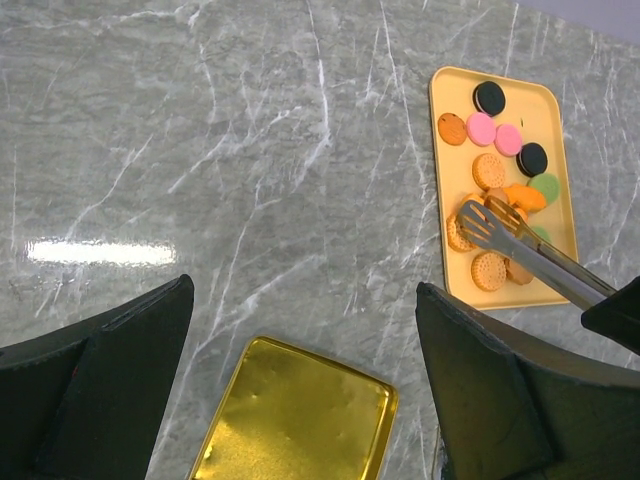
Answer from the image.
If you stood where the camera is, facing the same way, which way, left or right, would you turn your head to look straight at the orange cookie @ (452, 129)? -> Right
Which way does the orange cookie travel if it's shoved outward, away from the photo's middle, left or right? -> Right
